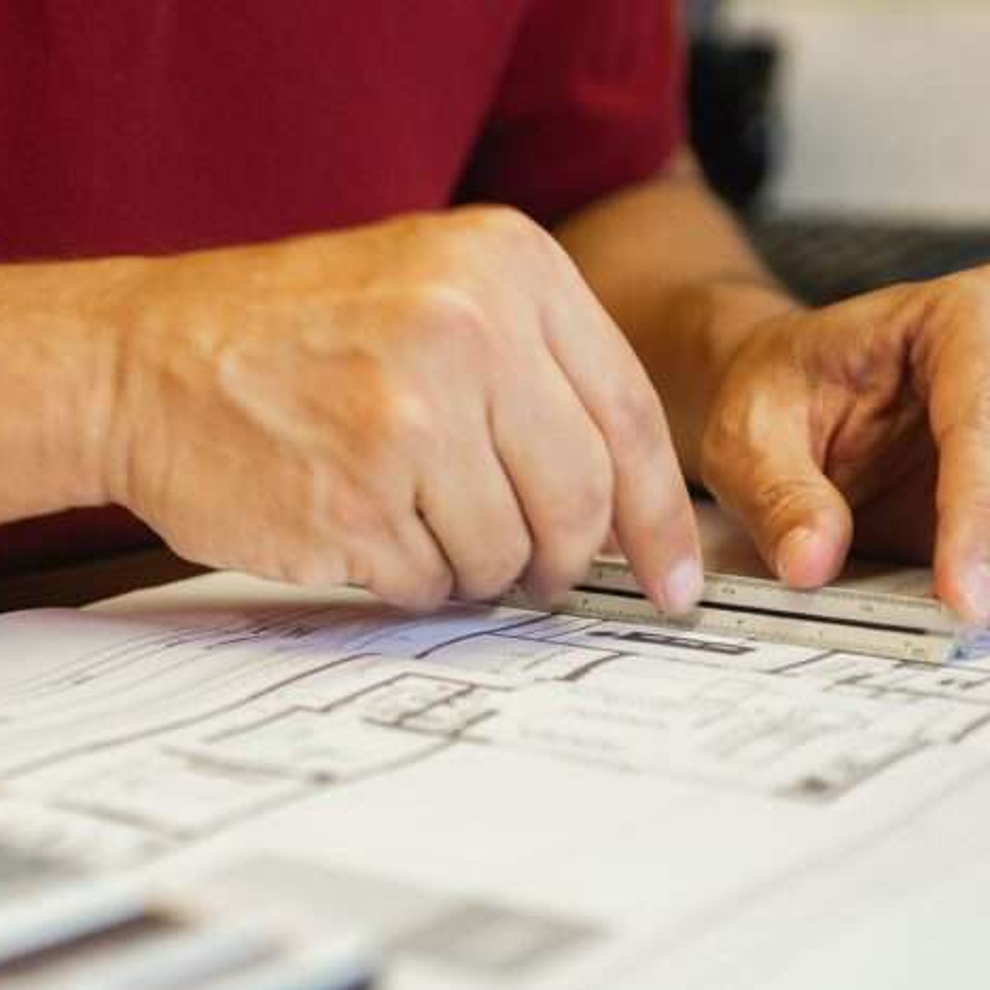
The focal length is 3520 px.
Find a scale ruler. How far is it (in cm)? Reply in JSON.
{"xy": [791, 611], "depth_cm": 83.5}
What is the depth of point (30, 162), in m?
1.028
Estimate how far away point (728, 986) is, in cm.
61.8
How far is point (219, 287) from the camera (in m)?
0.813
